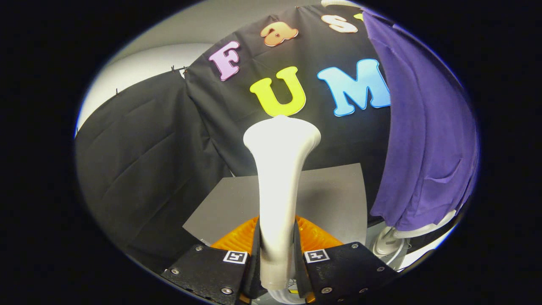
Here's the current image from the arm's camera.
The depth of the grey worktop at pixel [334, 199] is 0.250 m.
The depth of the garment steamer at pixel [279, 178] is 0.123 m.
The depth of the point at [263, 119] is 0.817 m.
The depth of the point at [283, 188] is 0.121 m.
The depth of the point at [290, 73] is 0.616 m.
